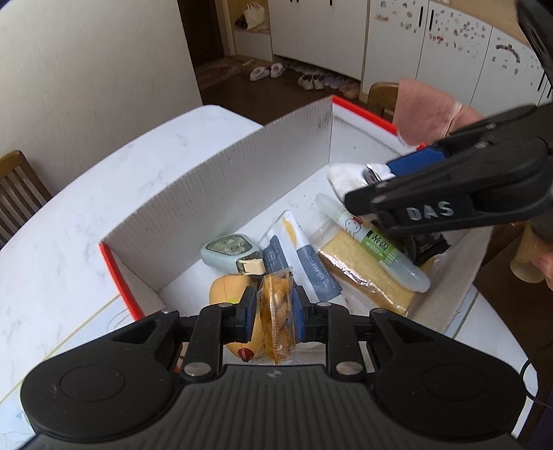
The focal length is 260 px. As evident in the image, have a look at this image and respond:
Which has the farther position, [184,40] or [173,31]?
[184,40]

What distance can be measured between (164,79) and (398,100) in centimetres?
101.9

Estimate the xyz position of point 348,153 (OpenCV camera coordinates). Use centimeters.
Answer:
(9.3, -9.6, 30.4)

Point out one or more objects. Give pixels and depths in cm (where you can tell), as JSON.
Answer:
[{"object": "open red-rimmed box", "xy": [221, 173], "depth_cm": 23.0}, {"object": "white marble counter", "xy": [69, 215], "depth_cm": 34.4}, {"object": "clear snack packet", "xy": [277, 312]}]

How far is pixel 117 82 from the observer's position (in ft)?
2.686

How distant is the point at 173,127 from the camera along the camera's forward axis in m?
0.442

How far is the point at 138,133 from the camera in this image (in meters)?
1.051

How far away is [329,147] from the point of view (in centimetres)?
32.4

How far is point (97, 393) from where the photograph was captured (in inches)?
1.64

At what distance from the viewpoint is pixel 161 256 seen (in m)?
0.234

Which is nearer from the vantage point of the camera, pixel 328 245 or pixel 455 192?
pixel 455 192

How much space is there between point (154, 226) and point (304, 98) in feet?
6.644

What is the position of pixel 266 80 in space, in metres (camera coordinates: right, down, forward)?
(-0.068, -1.414, 2.143)

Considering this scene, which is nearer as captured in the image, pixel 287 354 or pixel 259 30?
pixel 287 354

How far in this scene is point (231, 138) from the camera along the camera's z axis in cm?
40.4

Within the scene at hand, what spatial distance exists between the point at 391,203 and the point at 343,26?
202.7 centimetres

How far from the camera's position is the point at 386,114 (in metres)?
0.519

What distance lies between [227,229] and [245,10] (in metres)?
2.866
